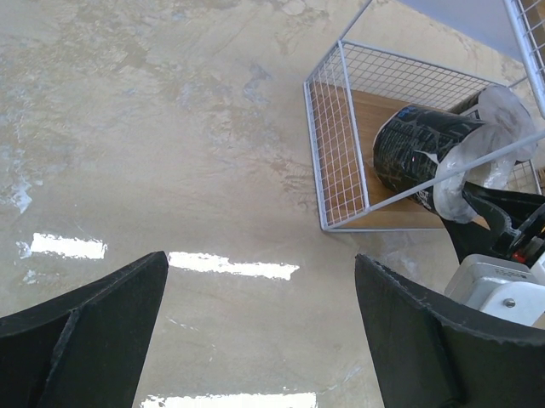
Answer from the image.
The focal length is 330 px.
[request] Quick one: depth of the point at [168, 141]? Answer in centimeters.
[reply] 33.4
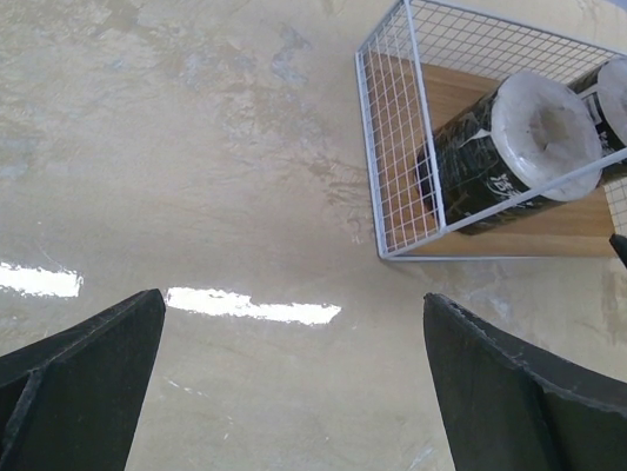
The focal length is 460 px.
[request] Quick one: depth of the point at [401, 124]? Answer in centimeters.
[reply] 40.8
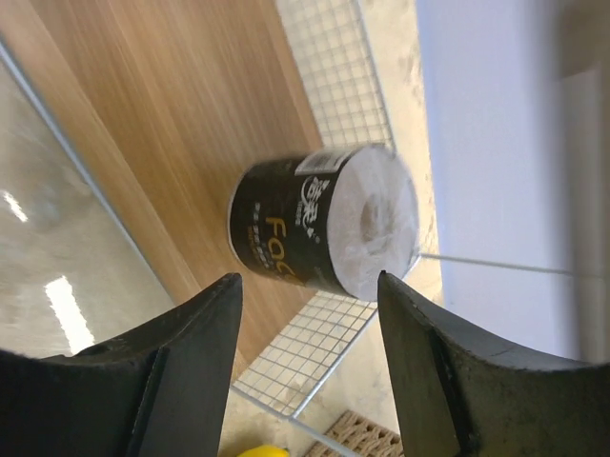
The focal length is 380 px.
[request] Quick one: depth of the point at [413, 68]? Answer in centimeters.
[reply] 48.1
